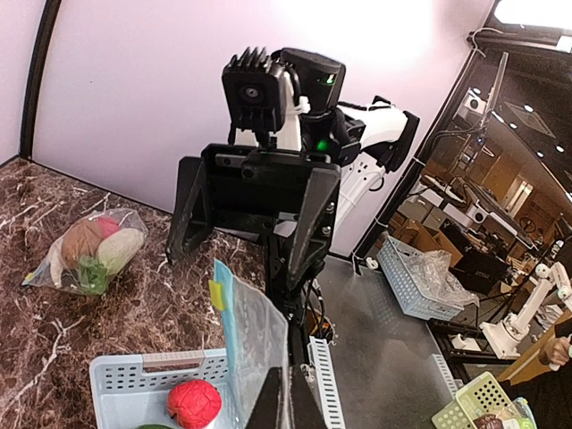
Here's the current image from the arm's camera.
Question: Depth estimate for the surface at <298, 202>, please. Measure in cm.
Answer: 24.2 cm from the camera.

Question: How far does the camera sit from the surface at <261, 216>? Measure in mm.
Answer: About 245 mm from the camera.

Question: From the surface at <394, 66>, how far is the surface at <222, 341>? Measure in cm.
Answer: roughly 68.6 cm

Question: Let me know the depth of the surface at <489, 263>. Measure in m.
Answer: The camera is 3.008 m from the surface at <489, 263>.

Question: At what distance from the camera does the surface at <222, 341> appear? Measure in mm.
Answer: 474 mm from the camera.

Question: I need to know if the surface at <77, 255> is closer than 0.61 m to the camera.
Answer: yep

